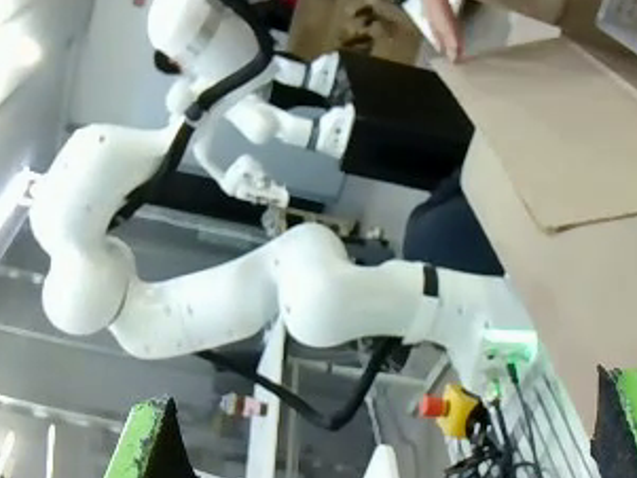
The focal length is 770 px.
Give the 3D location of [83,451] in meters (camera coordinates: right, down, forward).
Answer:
(-1.348, 1.214, 4.169)

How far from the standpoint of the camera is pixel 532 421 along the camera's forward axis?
104.8cm

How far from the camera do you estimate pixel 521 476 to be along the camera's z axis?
1.05 m

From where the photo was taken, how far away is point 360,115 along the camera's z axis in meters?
2.90

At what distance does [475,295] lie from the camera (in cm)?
109.5

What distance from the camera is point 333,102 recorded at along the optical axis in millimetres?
3365

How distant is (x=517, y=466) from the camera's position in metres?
1.05

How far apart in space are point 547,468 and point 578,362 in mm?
323

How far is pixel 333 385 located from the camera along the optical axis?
14.047ft

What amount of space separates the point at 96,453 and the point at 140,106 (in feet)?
10.32

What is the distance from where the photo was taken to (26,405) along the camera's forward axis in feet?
13.90

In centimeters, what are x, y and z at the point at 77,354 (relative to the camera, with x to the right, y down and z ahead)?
(-155.0, 74.0, 475.8)

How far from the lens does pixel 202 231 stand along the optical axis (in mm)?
5792

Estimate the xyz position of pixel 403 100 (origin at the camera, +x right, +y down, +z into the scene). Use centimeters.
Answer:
(34.8, -57.4, 314.6)
